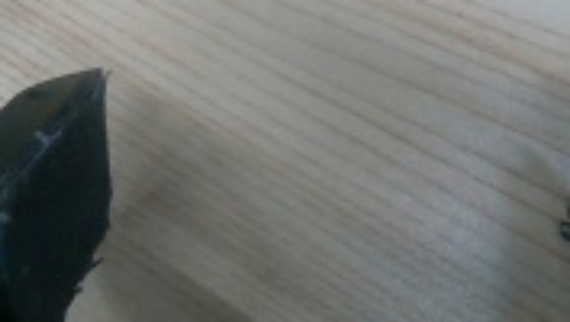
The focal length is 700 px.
Checking: how far is pixel (246,259) from my camera right now? In mm, please. No need to be exact. -> Approx. 104 millimetres
nearer the camera? pixel (336,320) or pixel (420,8) -> Pixel (336,320)
For the log: distance between pixel (246,259) and pixel (4,130)? In mm, please. No need to be exact. -> Approx. 45 millimetres
What's the length of the vector from pixel (20,133) to pixel (336,320)? In mm, please. No need to be exact. -> Approx. 52 millimetres
How far does pixel (20,133) lie from the point of view of this shot? In mm, please. No need to be exact. -> Approx. 69 millimetres
Between pixel (4,130) and pixel (465,130), which is nearer the lens? -> Pixel (4,130)
